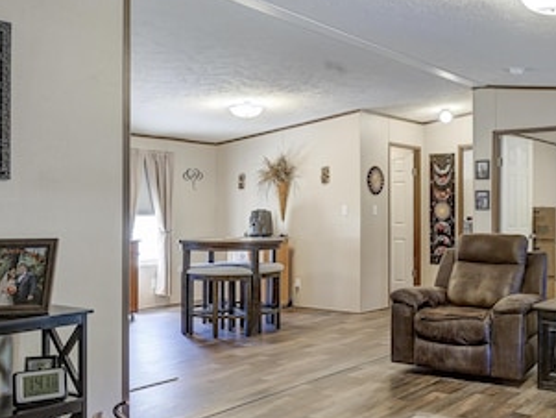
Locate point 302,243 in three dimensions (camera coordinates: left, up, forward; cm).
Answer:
(-33, -43, 841)

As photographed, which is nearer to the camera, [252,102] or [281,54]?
[281,54]

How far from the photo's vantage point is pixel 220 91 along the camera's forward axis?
653 cm

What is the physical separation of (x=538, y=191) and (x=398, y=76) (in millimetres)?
3697

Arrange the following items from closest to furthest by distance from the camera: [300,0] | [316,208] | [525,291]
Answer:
1. [300,0]
2. [525,291]
3. [316,208]

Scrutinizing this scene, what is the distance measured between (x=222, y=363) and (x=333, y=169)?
11.2 feet

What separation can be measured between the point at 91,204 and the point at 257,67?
278 cm

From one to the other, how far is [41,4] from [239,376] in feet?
9.04

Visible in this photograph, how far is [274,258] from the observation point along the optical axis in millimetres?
7917

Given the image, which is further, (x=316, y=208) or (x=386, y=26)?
(x=316, y=208)

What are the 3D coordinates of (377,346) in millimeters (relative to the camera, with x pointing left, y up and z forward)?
(-877, -1206, 5684)

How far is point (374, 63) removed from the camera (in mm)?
5570

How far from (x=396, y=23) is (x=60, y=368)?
287cm

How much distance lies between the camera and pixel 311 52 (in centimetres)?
524

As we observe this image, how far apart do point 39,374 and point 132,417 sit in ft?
4.08

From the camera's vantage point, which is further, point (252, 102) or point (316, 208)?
point (316, 208)

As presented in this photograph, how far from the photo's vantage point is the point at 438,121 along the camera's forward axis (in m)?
8.52

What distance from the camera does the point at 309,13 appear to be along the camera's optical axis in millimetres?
4228

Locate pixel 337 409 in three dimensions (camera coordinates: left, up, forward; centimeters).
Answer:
(-35, -118, 384)

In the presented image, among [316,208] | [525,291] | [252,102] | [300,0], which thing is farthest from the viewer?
[316,208]

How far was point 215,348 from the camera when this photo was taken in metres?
5.86

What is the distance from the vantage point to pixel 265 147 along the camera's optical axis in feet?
29.2

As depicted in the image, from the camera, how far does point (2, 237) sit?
9.60 ft
